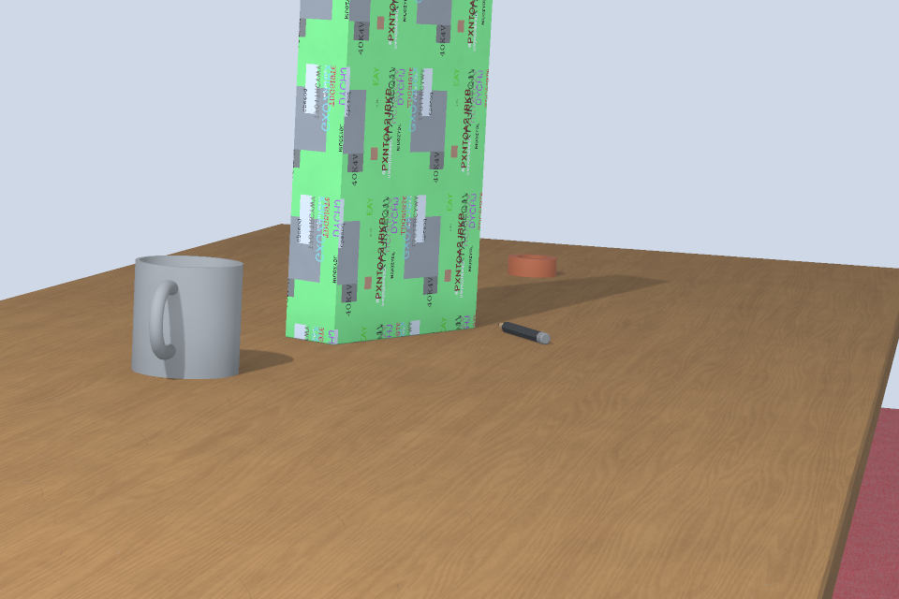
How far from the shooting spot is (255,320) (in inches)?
81.25

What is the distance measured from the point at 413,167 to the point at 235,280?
294mm

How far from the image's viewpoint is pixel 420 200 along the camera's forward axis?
2.01m

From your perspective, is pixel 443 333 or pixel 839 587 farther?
pixel 839 587

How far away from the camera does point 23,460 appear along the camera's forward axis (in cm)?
140.7

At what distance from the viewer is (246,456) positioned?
4.770ft

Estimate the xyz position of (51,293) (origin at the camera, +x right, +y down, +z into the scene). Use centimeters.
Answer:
(-35.9, -0.5, 217.4)

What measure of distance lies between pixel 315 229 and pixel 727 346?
1.226 feet

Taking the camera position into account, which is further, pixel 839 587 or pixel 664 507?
pixel 839 587

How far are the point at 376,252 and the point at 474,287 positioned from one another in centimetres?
13.9

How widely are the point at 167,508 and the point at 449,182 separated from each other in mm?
784

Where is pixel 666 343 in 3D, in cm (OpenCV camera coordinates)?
(18.5, 3.7, 205.7)

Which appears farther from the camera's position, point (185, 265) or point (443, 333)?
point (443, 333)

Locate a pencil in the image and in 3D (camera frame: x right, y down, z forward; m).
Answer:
(525, 332), at (0.064, 0.028, 2.029)

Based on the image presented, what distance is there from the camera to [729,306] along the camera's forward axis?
7.690 feet

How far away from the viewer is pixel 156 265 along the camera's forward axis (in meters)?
1.73

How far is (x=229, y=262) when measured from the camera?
1785mm

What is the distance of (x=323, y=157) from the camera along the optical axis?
1.93 m
